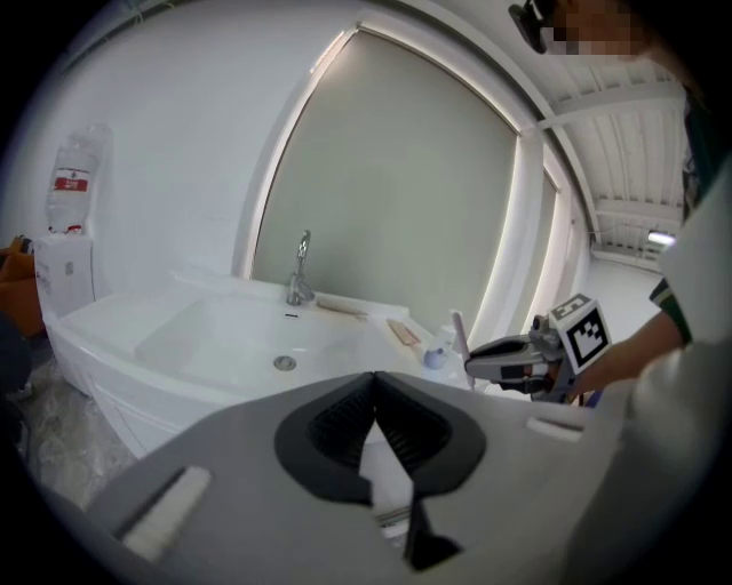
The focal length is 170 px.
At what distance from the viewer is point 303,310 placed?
57.2 centimetres

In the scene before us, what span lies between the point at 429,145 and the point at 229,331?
50.22 inches

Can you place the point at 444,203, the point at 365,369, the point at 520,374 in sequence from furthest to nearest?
the point at 444,203 → the point at 365,369 → the point at 520,374

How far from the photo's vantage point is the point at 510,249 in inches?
42.69

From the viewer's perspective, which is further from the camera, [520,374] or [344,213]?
[344,213]

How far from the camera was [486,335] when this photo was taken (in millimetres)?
1166

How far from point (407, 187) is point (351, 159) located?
1.031 feet

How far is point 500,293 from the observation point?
112.5cm

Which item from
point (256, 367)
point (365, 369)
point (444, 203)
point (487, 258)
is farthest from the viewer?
point (487, 258)

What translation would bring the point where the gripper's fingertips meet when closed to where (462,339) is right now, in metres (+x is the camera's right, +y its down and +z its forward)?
(0.123, 0.014, 0.110)

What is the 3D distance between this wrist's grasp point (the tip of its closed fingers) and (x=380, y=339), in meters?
0.479

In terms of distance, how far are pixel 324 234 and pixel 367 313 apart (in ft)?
1.323

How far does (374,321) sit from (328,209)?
53.3 centimetres

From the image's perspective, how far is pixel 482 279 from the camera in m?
1.147

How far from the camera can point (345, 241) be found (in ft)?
2.570

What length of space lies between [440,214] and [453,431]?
1.060m

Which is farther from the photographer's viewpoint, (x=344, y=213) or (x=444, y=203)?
(x=444, y=203)

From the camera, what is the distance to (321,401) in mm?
64

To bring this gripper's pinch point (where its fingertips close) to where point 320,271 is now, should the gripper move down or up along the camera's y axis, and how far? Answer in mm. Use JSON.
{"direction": "up", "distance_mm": 149}

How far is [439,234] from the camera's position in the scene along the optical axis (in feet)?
3.049

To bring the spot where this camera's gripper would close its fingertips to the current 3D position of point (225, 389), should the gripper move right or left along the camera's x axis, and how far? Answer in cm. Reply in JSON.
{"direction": "left", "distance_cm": 35.5}

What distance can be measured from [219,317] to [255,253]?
1.148 ft

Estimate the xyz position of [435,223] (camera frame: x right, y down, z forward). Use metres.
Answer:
(0.375, -0.388, 0.901)

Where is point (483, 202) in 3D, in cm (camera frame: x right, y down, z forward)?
(78.6, -61.4, 98.1)

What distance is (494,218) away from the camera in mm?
1050

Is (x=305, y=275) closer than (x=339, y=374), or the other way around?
(x=339, y=374)

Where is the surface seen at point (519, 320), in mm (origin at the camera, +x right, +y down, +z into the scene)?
(1576, 299, 1452)
